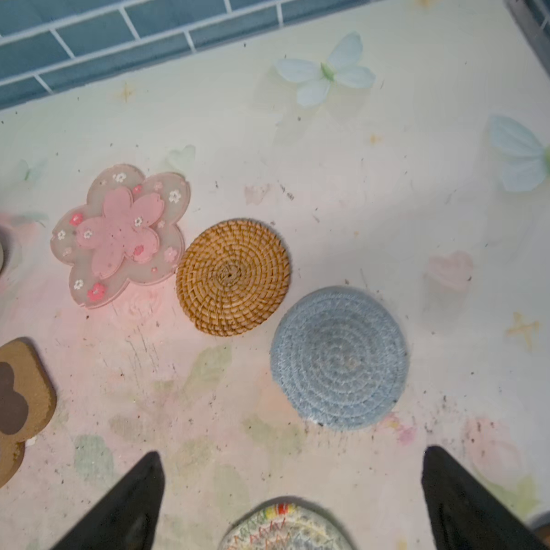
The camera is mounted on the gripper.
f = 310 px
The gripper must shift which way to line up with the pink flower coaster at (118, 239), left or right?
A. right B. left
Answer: B.
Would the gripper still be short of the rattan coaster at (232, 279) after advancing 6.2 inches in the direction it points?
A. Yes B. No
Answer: A.
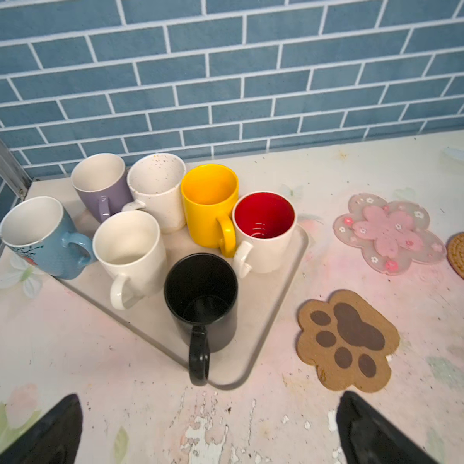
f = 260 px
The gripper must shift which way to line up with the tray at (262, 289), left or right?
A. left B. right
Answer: B.
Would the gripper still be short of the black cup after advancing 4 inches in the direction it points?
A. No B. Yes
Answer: B.
